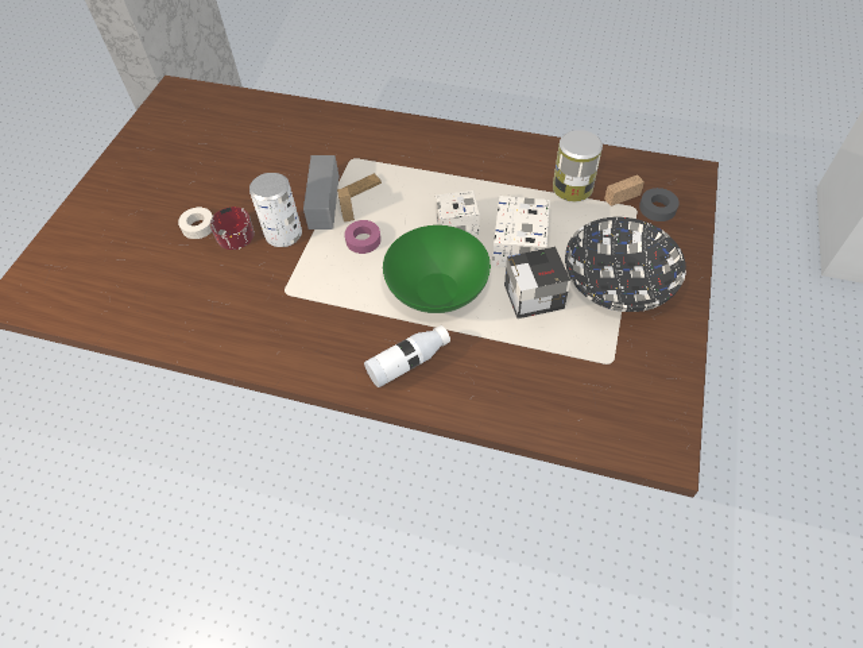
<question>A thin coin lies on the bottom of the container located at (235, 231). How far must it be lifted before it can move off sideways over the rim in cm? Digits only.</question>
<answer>3.5</answer>
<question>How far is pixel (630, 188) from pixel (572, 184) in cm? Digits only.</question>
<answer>10.7</answer>
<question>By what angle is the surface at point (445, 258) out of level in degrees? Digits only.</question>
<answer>40</answer>
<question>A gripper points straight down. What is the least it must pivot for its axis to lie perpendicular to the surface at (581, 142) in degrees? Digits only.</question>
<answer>0</answer>
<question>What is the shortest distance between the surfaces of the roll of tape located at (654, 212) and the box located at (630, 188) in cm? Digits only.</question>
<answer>0.9</answer>
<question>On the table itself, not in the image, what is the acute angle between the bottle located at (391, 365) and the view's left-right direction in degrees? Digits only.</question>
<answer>33</answer>
